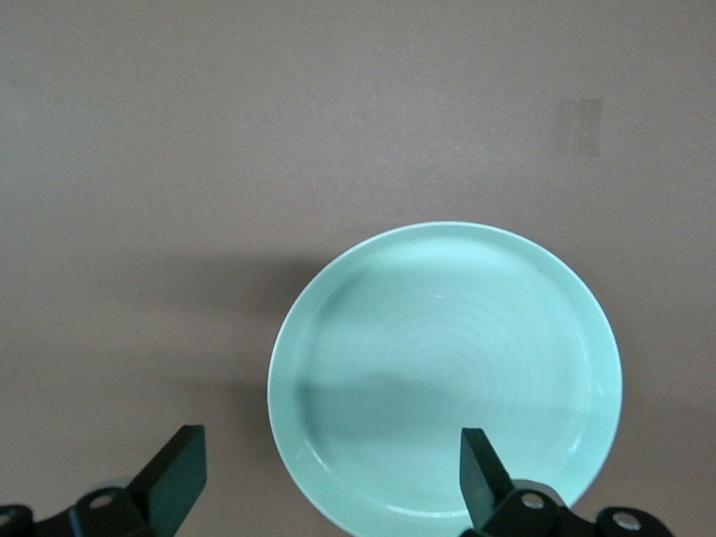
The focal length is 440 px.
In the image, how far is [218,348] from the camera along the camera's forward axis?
0.241 metres

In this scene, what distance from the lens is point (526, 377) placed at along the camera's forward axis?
23.6 centimetres

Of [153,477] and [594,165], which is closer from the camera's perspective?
[153,477]

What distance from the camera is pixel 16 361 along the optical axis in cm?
24.5

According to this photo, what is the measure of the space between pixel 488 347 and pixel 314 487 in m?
0.123

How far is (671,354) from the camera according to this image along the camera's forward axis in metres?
0.235

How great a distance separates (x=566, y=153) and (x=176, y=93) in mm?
204

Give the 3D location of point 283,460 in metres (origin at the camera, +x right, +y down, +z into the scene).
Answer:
(-0.042, 0.101, 0.234)

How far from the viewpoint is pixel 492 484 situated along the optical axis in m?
0.114

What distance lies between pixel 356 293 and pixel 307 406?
7.0 cm

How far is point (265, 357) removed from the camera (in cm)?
24.1

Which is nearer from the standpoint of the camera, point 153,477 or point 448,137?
point 153,477

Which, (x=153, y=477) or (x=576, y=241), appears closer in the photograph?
(x=153, y=477)

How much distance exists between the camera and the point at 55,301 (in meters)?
0.239

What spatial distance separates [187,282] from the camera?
0.236 m

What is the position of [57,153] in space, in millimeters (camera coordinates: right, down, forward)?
(-161, -64, 228)

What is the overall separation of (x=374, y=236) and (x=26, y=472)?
0.247 metres

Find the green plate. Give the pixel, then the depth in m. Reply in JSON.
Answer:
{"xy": [441, 376], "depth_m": 0.237}
